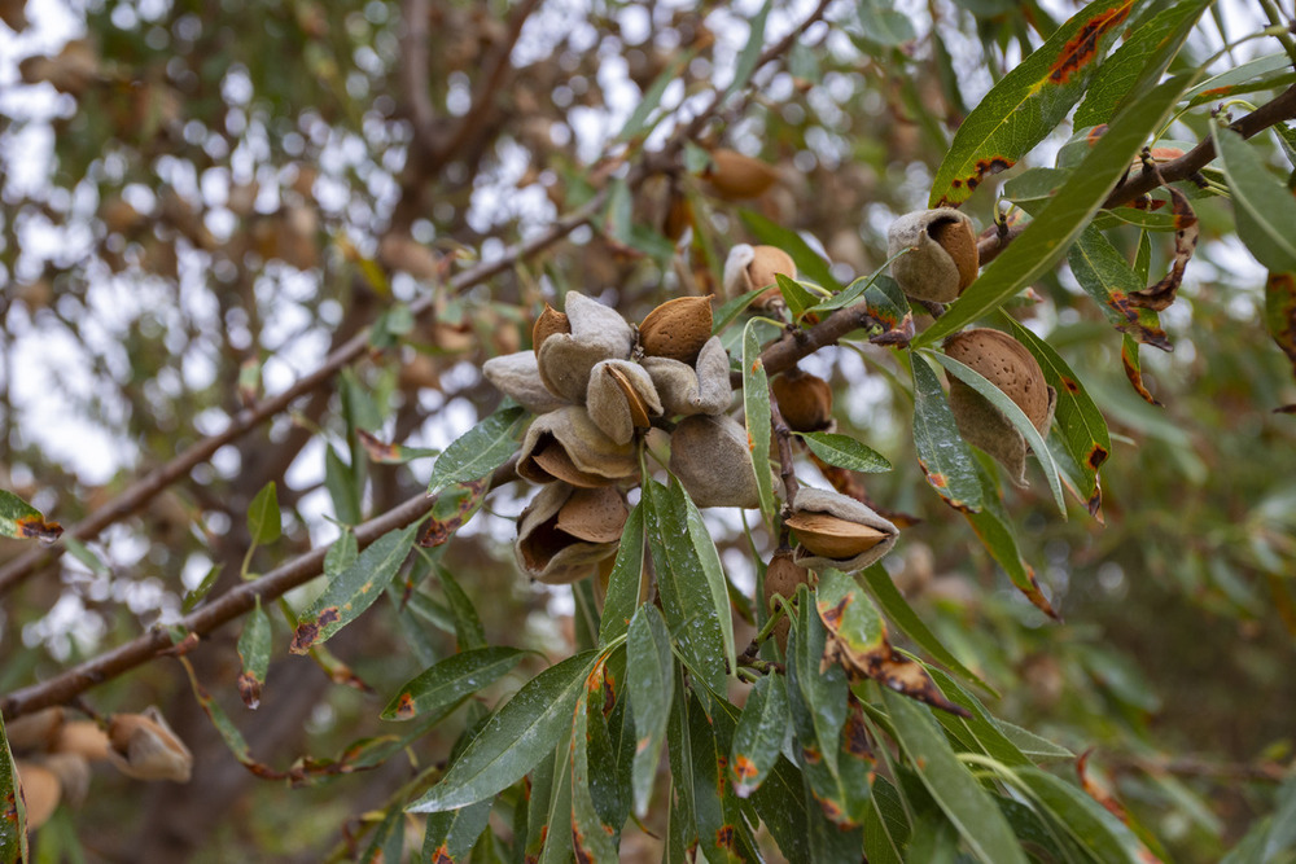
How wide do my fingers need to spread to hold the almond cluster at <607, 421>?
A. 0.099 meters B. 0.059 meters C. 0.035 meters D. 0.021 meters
A
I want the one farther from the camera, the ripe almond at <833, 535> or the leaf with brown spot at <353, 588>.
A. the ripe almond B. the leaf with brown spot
B
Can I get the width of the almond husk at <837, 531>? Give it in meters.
0.022 meters.
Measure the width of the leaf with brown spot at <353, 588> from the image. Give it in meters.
0.016 meters.
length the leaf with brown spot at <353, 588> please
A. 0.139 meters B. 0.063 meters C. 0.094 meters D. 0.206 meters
B
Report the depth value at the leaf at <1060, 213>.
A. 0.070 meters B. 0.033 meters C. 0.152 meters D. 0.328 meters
D
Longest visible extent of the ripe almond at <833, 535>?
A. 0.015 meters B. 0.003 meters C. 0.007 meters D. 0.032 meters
D
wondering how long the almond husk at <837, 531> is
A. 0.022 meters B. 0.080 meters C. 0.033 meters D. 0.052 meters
C
